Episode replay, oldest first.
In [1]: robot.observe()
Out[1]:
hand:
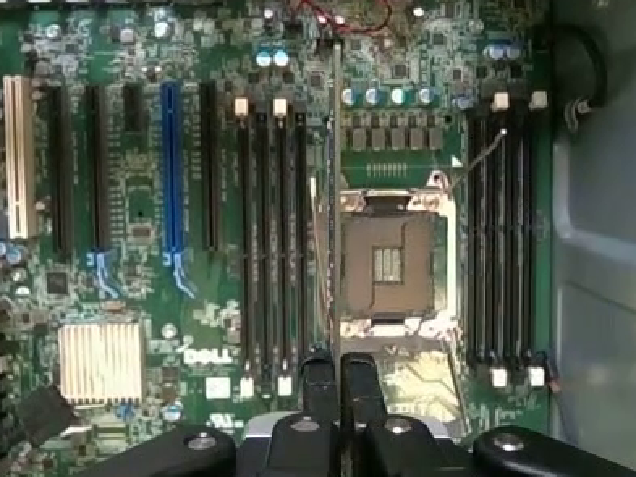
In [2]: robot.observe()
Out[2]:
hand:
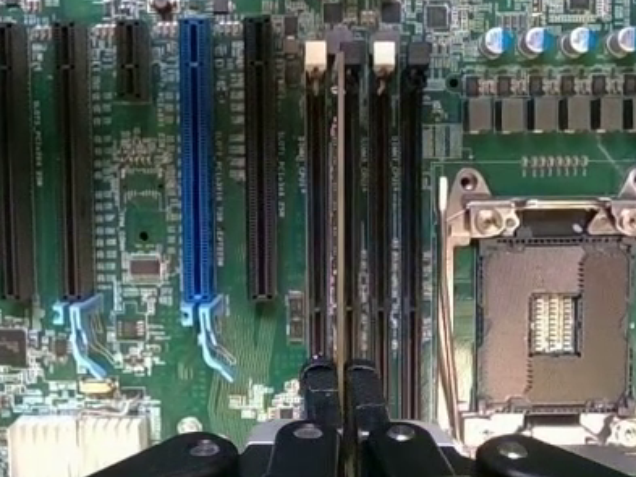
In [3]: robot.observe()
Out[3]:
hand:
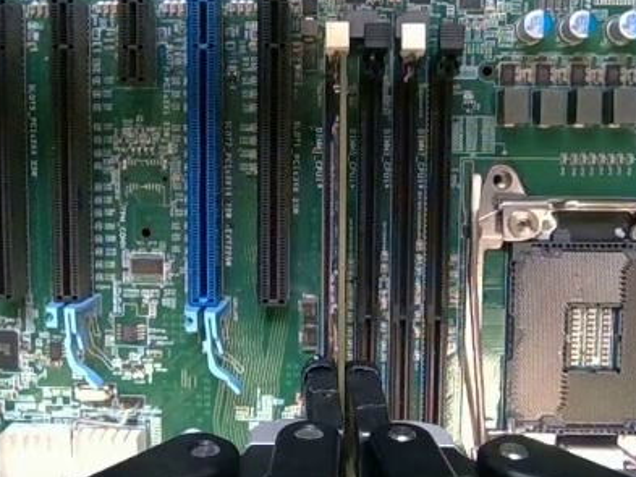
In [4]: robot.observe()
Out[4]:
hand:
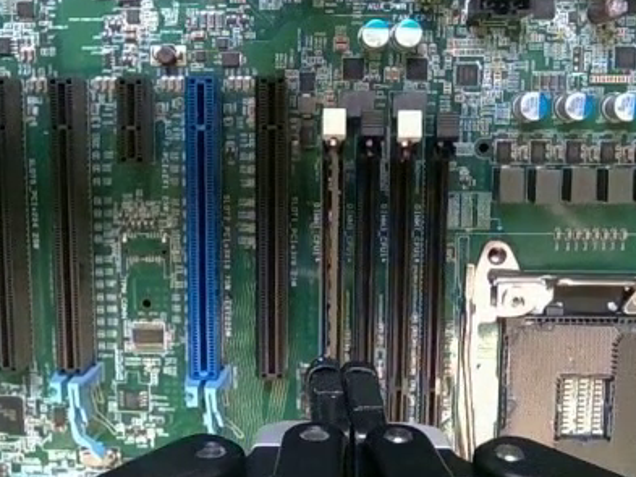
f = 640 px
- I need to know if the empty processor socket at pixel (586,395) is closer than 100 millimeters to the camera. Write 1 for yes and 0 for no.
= 0
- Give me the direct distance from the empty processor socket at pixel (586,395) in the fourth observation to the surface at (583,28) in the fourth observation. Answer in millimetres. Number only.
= 111
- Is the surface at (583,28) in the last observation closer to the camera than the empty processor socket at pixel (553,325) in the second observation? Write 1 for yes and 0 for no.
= 1
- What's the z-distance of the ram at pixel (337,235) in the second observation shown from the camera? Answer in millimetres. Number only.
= 209
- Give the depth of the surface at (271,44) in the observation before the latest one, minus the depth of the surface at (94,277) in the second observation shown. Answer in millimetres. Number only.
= -30
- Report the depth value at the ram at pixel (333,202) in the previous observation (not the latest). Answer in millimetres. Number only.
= 192
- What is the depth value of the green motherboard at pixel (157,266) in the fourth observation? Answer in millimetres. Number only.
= 197
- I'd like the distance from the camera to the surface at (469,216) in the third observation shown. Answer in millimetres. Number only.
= 193
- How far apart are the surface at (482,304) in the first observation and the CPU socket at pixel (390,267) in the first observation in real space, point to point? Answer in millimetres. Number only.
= 56
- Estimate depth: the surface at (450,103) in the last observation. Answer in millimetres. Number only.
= 190
